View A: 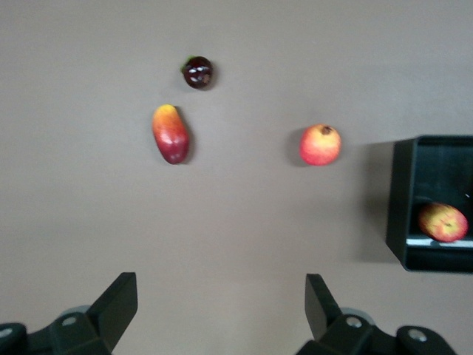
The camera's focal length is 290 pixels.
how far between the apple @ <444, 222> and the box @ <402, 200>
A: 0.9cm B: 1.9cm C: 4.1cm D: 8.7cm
D: 8.7cm
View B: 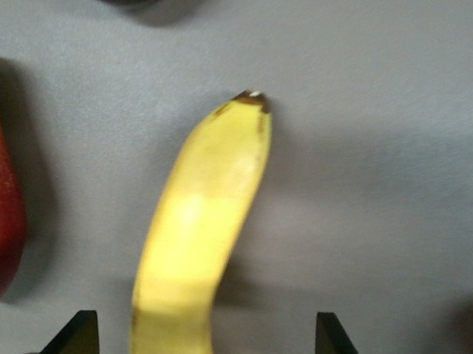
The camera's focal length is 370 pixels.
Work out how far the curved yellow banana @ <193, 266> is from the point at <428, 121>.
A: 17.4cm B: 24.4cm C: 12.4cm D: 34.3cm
C: 12.4cm
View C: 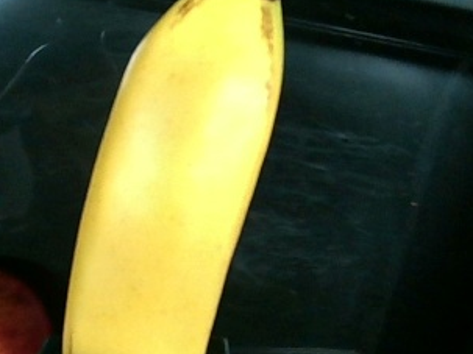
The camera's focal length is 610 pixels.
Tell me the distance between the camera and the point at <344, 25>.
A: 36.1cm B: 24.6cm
B: 24.6cm
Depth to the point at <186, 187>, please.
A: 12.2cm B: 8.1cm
A: 12.2cm
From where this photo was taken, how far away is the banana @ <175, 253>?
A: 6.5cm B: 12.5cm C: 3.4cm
B: 12.5cm
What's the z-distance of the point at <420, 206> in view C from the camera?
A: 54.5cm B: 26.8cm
B: 26.8cm
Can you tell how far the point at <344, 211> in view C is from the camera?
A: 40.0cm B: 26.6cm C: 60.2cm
B: 26.6cm
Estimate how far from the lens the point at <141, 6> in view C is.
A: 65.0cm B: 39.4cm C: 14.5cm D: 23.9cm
D: 23.9cm
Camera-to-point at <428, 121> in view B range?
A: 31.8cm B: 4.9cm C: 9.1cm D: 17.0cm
D: 17.0cm
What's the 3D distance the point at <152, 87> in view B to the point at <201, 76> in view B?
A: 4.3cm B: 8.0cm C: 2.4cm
C: 2.4cm
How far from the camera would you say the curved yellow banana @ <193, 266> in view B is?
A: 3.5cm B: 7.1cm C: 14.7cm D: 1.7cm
C: 14.7cm
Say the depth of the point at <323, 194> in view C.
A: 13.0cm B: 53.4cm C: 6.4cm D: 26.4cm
D: 26.4cm
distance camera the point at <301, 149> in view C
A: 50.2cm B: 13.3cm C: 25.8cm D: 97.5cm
C: 25.8cm
